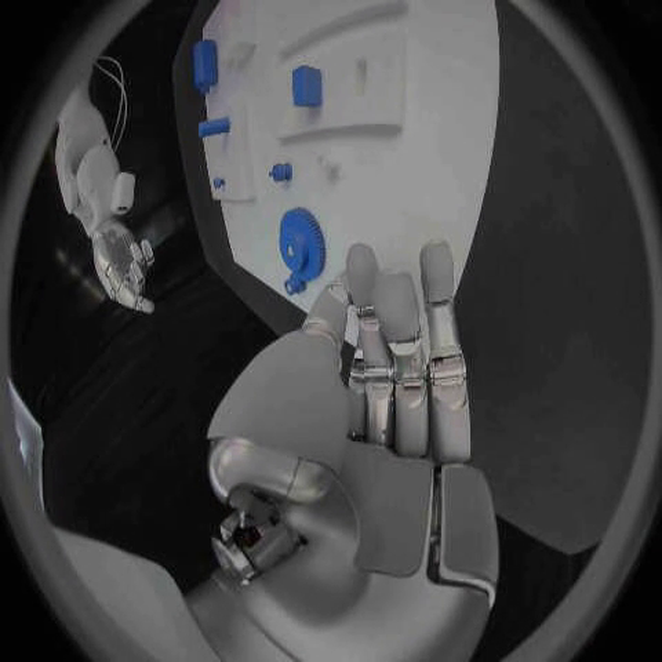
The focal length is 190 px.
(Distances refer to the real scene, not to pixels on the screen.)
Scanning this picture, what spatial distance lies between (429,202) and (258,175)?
0.167 metres

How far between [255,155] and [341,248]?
12.5 cm

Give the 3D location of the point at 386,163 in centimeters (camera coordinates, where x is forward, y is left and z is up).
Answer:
(9.4, -3.3, 8.2)

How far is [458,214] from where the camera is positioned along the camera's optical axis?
0.277 ft

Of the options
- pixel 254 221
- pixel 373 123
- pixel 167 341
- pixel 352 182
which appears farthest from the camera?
pixel 167 341

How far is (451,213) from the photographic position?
0.087 metres

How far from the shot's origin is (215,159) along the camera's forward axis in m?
0.183

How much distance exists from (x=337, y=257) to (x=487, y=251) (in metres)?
0.112

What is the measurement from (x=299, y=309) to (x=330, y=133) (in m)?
0.154

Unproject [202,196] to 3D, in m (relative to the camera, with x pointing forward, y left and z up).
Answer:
(0.290, 0.271, 0.221)

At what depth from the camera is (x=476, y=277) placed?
0.323 feet

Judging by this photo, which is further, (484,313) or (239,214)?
(239,214)

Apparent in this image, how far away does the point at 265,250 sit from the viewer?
212 mm

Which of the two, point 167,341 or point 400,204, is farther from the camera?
point 167,341

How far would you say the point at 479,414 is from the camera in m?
0.133

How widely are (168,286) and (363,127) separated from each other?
108.2 cm

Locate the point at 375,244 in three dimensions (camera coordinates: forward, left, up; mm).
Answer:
(126, -30, 49)

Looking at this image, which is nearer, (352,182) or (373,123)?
(373,123)

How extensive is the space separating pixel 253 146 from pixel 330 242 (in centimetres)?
12.1

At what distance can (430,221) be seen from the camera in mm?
96

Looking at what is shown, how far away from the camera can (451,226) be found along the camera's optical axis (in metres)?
0.090

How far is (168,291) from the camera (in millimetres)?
735

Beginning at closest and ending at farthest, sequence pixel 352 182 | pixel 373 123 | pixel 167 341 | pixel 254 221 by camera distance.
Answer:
1. pixel 373 123
2. pixel 352 182
3. pixel 254 221
4. pixel 167 341
